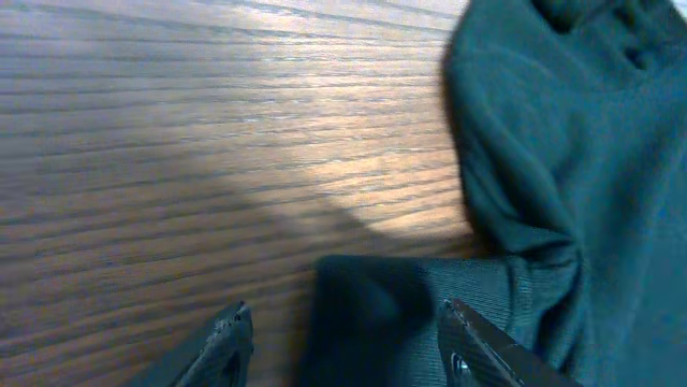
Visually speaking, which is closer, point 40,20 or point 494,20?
point 40,20

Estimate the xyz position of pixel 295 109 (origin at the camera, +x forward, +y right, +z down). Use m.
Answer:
(0.127, -0.018, -0.031)

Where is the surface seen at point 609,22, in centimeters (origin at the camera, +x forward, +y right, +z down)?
(21.5, 16.4, -10.7)

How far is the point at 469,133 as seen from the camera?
152 millimetres

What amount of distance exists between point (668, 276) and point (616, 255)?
0.119ft

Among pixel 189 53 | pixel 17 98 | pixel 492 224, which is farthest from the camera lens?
pixel 492 224

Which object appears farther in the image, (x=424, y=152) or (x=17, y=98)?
(x=424, y=152)

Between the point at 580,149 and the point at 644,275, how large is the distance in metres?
0.065

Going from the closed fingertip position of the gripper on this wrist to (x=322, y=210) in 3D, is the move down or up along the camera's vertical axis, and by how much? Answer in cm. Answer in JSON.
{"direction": "up", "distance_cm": 2.8}

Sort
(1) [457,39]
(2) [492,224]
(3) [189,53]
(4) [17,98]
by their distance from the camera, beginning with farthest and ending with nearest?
(1) [457,39] → (2) [492,224] → (3) [189,53] → (4) [17,98]

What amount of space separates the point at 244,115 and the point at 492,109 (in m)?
0.108

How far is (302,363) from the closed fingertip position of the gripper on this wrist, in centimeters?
2.0

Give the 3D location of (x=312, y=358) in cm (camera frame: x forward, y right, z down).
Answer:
(10.2, -1.0, 4.8)

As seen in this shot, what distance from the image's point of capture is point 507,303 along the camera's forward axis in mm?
123

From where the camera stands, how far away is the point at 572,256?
0.140 m

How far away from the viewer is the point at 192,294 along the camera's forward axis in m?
0.096

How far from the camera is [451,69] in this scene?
6.30 inches

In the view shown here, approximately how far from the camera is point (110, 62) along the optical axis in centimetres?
10.8

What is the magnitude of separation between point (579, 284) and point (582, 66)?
12.7 centimetres

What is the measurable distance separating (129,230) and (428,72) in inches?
5.22

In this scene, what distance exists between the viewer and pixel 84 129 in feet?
0.326

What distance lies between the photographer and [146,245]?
3.77 inches

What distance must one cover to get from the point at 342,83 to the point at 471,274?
86 millimetres

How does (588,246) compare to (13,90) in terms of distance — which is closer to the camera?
(13,90)

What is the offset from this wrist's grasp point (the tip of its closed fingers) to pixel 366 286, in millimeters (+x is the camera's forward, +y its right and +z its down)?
(15, 7, -5)

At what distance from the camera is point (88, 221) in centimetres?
9.3

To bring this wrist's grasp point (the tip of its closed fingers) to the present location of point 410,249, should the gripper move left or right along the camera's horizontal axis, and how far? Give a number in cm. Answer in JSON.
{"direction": "right", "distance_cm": 2.4}
